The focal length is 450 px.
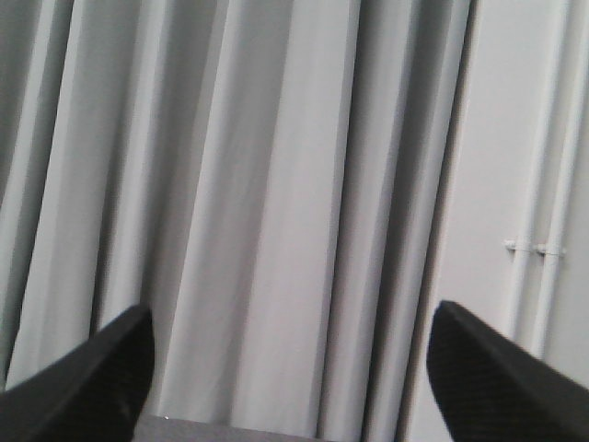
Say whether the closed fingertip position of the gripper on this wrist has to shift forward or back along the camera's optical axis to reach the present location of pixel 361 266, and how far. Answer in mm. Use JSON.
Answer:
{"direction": "forward", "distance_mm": 589}

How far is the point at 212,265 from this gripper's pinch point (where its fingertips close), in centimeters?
59.7

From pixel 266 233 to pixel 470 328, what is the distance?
63.9 centimetres

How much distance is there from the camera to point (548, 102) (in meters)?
0.693

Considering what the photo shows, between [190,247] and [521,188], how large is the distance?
1.705ft

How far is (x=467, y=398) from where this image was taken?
7.4 centimetres

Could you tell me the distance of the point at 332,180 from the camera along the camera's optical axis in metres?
0.673

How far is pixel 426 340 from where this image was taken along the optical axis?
72.8cm

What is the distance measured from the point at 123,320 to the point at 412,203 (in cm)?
66.0

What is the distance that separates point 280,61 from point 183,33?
154 millimetres

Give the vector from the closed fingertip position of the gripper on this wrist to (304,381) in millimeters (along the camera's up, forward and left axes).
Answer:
(-233, 586, -9)

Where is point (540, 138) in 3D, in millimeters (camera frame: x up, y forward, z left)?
(111, 695, -371)

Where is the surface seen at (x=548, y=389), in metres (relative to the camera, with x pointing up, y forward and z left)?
(-0.028, 0.073, -0.040)

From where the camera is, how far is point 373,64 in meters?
0.696

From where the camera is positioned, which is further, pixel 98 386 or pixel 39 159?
pixel 39 159

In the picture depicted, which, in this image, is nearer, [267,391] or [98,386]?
[98,386]

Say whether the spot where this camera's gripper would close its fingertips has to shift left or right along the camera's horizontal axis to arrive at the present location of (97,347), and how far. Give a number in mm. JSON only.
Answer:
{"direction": "left", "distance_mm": 38}

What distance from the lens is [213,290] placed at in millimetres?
701

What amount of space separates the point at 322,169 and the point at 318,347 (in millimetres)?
274

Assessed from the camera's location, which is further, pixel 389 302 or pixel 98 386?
pixel 389 302

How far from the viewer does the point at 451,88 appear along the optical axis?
0.711 metres

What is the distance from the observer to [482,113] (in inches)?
27.86

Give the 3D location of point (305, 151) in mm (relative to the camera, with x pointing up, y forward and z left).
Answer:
(93, 698, -11)

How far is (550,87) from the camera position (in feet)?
2.269

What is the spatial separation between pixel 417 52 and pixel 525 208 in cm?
29.6
